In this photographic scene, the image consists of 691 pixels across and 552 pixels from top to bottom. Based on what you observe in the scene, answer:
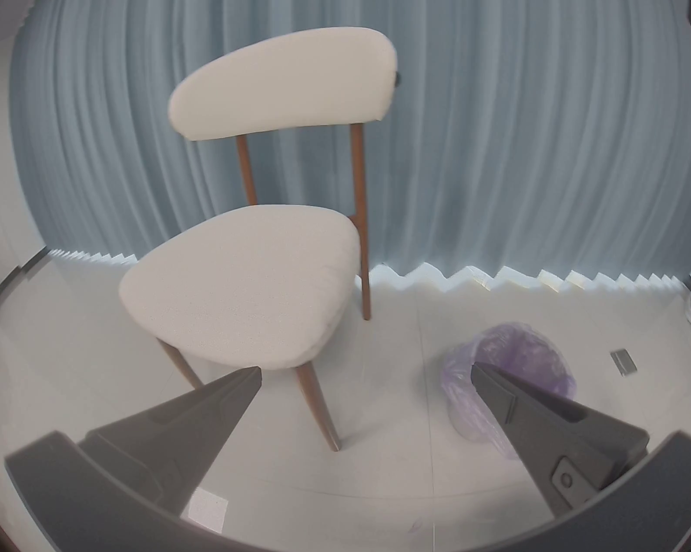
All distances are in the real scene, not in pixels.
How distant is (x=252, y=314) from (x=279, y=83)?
1.340 feet

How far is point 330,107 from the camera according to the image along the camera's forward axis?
1.149 feet

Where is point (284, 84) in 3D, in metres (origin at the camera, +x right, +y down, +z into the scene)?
(-0.121, -0.353, 0.326)

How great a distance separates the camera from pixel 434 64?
17.29 inches

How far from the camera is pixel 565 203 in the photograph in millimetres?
589

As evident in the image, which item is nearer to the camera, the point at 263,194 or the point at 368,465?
the point at 368,465

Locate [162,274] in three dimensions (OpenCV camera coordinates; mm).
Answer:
(-292, 3, 305)

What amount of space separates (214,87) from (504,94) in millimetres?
815

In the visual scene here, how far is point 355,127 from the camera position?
1.298ft

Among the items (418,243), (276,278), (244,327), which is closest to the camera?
(244,327)

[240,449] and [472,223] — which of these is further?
[472,223]

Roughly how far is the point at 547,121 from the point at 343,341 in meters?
0.972

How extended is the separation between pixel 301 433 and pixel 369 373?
9.78 inches

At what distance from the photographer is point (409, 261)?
860 millimetres

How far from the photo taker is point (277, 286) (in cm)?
27.4

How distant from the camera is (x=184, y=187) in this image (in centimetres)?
75.1

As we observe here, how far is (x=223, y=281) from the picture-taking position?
287 mm

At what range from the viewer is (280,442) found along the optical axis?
48.8 cm

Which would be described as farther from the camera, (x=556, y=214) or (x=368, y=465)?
(x=556, y=214)

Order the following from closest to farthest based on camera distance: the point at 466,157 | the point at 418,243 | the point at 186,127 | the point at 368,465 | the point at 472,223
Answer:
the point at 186,127
the point at 368,465
the point at 466,157
the point at 472,223
the point at 418,243

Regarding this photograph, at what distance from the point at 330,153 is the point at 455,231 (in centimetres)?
52.3

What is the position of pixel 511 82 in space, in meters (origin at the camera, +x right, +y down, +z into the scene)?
(0.527, -0.614, 0.448)

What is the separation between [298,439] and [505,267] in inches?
42.95
